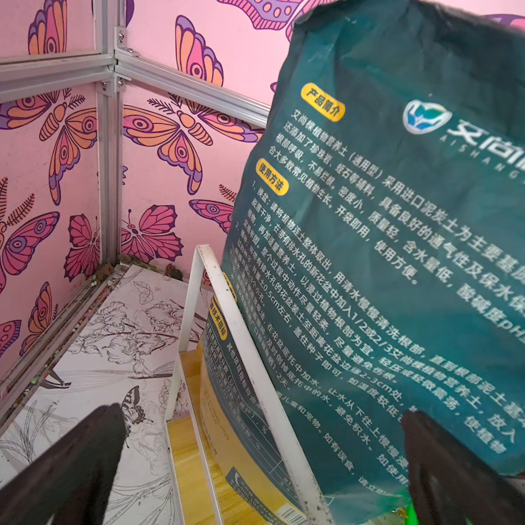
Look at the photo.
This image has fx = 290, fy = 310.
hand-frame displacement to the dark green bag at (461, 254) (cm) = right 7.8; up 3.7; forward 4.1
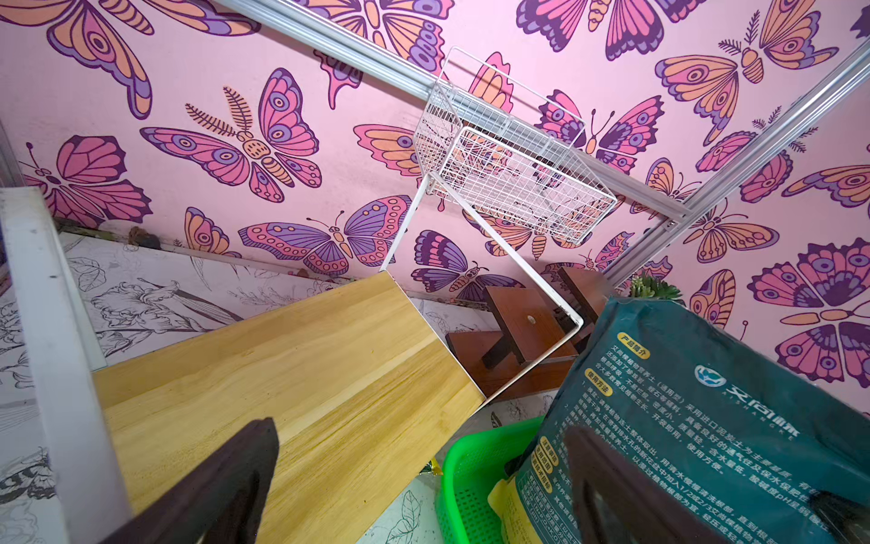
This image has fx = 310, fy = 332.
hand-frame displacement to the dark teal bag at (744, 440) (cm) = right 23.8; down 12.0; forward 8.3
